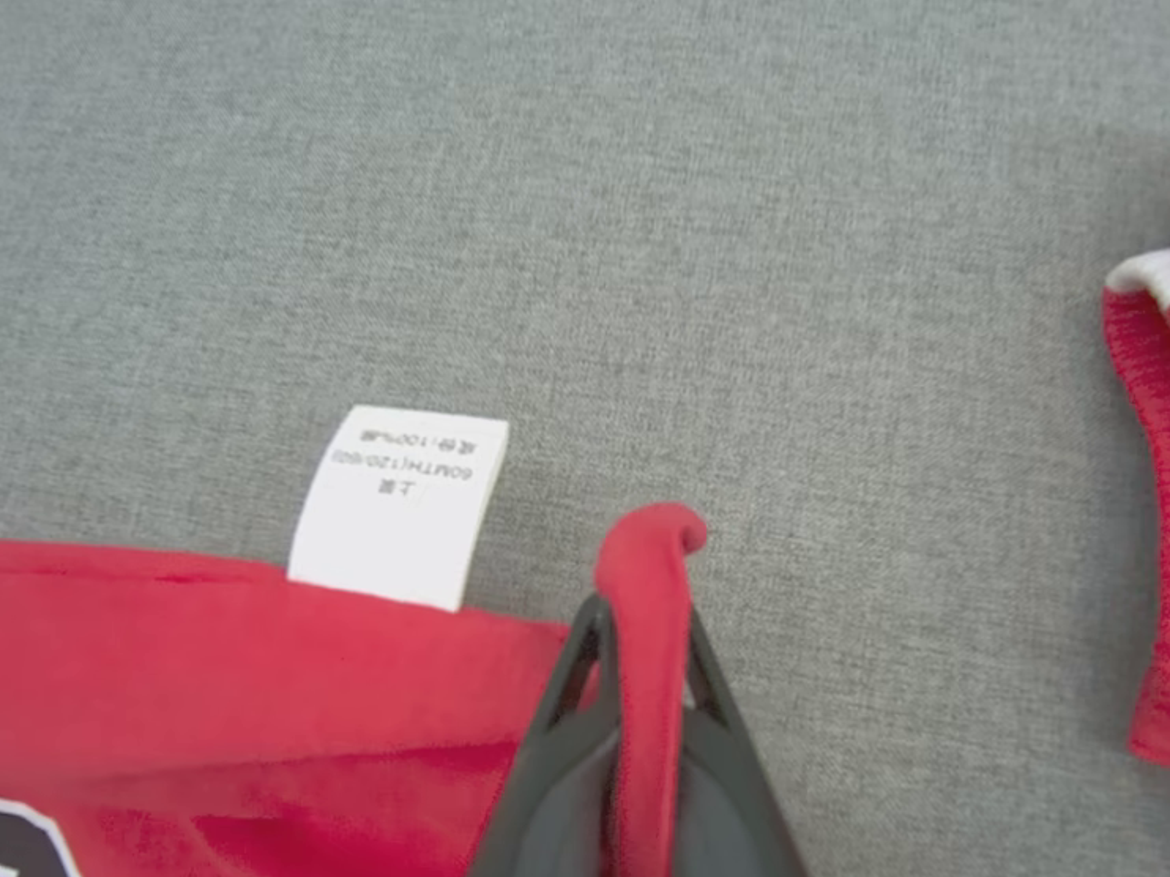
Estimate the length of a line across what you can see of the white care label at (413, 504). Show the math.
Actual span ≈ 2.6 cm
Endpoints: (314, 478), (481, 522)
Apparent span = sqrt((481 - 314)^2 + (522 - 478)^2) = 173 px
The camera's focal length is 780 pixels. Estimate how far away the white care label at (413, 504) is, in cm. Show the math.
Depth = focal length * actual span / apparent span = 780 * 2.6 / 173 = 11.7 cm
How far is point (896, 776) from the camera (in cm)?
14.6
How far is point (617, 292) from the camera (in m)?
0.173
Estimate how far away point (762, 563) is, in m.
0.156
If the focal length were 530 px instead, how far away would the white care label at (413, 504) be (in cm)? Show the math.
Depth = focal length * actual span / apparent span = 530 * 2.6 / 173 = 8.0 cm
